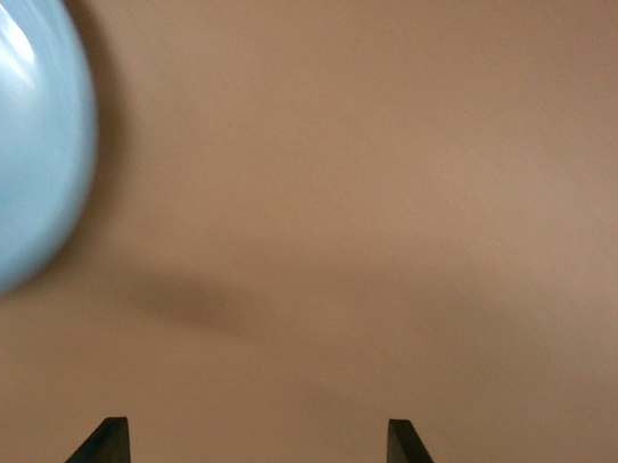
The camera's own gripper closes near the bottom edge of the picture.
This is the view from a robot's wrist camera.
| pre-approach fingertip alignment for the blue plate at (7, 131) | left 0.135 meters / up 0.133 meters |
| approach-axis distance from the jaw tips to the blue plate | 0.076 meters |
